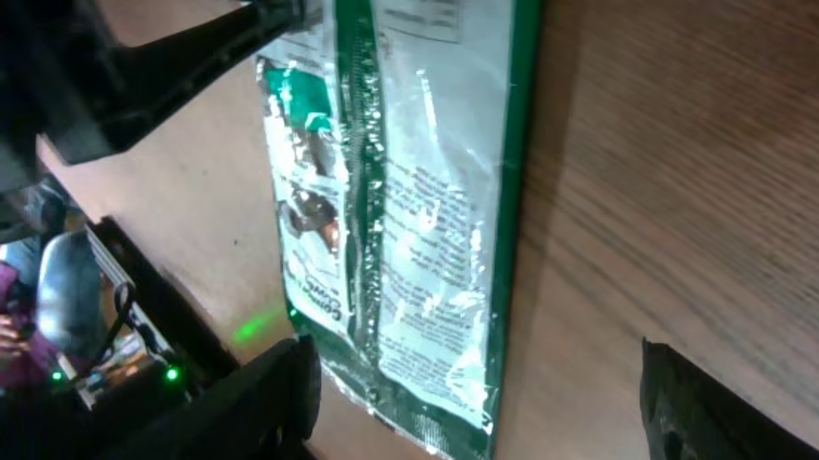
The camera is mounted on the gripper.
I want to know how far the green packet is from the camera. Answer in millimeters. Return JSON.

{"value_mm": 160}

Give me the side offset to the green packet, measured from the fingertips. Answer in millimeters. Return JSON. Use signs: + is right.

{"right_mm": -25}

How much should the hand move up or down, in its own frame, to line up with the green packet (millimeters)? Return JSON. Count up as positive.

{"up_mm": 38}

